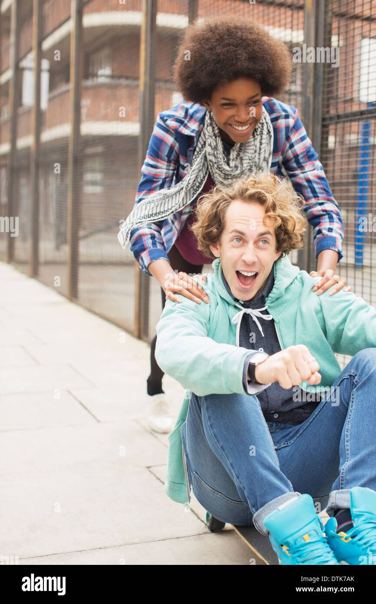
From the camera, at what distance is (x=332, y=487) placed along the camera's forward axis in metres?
1.89

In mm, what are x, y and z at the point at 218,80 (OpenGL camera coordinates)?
(111, 811, -2393)

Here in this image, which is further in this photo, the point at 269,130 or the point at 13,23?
the point at 13,23

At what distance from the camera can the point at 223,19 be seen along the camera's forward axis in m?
2.54

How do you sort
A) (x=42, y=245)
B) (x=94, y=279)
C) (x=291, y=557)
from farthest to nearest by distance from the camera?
(x=42, y=245) → (x=94, y=279) → (x=291, y=557)

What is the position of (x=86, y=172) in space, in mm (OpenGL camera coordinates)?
(-1109, 1413, -7141)

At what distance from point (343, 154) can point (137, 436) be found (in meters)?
1.94

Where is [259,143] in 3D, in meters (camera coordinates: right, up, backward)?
(0.28, 0.61, -2.54)

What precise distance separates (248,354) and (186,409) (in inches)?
22.1

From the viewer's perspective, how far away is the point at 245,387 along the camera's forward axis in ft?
5.20

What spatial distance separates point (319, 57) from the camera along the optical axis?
3.61 meters

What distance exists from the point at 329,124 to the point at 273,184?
178 centimetres

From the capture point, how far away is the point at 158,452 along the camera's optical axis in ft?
10.5

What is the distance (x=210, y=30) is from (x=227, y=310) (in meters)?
1.17

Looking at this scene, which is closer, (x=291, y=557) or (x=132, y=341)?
(x=291, y=557)

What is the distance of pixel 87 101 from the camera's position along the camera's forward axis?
709cm

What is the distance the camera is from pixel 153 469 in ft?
9.78

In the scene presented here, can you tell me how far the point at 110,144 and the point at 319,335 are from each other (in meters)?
4.63

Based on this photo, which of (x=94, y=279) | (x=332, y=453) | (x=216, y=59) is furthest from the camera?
(x=94, y=279)

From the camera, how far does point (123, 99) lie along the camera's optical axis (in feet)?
19.8

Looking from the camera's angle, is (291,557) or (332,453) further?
(332,453)

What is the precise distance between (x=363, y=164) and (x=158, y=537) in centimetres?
310

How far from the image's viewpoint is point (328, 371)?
6.62 feet
